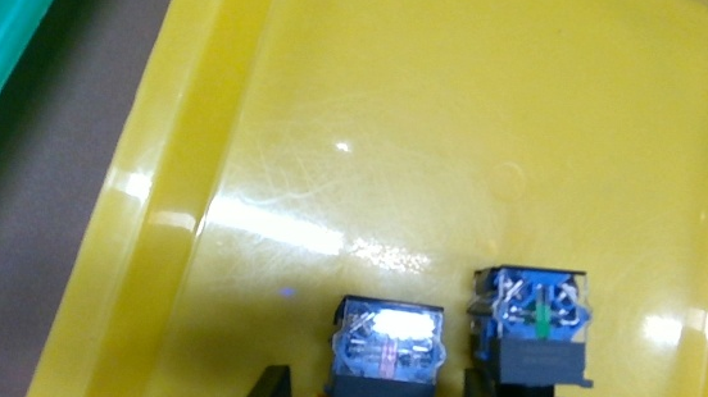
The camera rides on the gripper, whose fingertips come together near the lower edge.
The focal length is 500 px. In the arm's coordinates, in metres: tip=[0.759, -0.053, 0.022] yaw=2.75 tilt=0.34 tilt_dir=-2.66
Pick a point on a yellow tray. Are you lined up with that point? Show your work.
Yellow tray: pixel (396, 100)
Where the gripper would land: (379, 394)
Error right in the picture ≈ 0.010 m
Error up in the picture ≈ 0.109 m
Picture right, in the arm's axes = (cos(yaw), sin(yaw)) = (cos(2.75), sin(2.75)) = (-0.924, 0.382)
Picture up, in the arm's axes = (-sin(yaw), cos(yaw)) = (-0.382, -0.924)
Move = error right * picture right + error up * picture up = 0.010 * (-0.924, 0.382) + 0.109 * (-0.382, -0.924) = (-0.051, -0.097) m
Target = tip + move = (0.759, -0.053) + (-0.051, -0.097) = (0.708, -0.150) m
Length of the move = sqrt((-0.051)^2 + (-0.097)^2) = 0.110 m
Lined up (within 0.02 m)? 0.110 >= 0.02, so no
